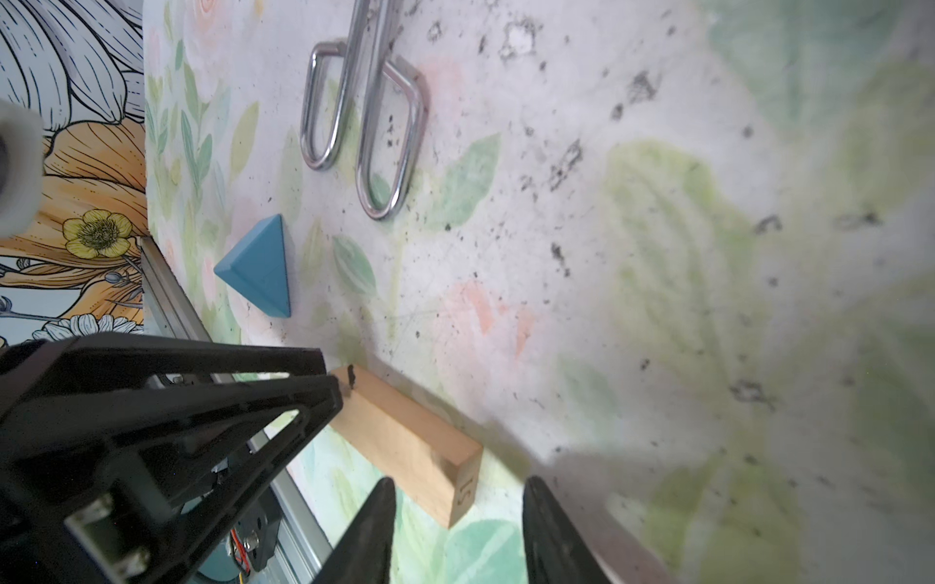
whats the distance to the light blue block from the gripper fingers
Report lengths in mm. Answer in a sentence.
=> The light blue block sits 152 mm from the gripper's fingertips.
